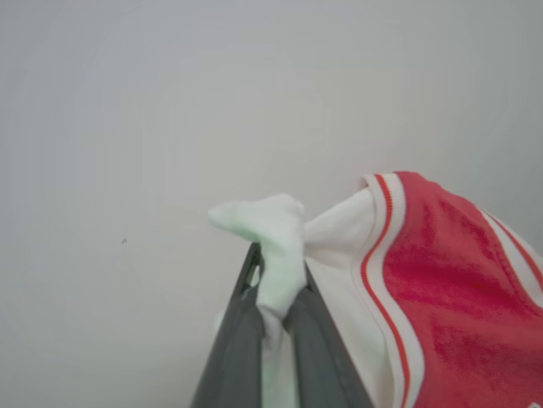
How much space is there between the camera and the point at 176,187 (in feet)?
1.119

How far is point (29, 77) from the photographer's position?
28.2 cm

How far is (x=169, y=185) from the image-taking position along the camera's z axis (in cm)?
34.0

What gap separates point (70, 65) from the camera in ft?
0.943

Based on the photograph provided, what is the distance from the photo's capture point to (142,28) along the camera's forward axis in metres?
0.293

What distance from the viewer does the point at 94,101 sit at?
30.0 centimetres

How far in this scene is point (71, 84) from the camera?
11.46 inches
